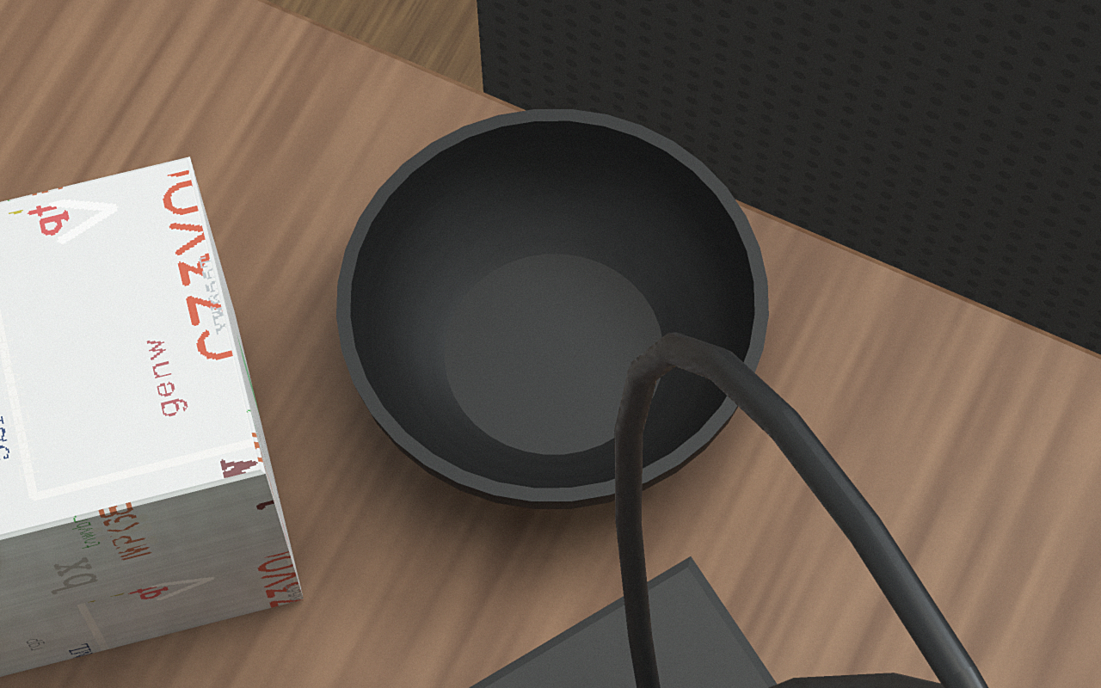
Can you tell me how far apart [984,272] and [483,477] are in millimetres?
596

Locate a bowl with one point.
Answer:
(545, 303)

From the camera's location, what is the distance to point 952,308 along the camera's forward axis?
61.7cm

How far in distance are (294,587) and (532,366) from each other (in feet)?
0.242

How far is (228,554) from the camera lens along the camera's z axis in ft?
1.819

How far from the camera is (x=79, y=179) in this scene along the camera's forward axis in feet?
2.078

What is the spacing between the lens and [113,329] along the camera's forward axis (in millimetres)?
533

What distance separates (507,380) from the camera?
60.7cm

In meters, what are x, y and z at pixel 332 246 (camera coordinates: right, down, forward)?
(-0.050, -0.022, 0.626)

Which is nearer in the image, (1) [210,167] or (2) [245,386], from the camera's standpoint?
(2) [245,386]

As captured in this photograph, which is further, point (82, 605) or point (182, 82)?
point (182, 82)

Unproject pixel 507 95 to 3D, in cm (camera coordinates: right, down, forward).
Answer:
(-1.9, -10.8, 119.0)

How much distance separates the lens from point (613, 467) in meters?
0.592

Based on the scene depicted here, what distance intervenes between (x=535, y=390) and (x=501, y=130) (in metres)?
0.058

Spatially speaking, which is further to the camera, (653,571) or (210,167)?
(210,167)

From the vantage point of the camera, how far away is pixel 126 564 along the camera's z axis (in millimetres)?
545

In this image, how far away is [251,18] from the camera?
25.60 inches

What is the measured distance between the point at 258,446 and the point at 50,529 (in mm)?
42
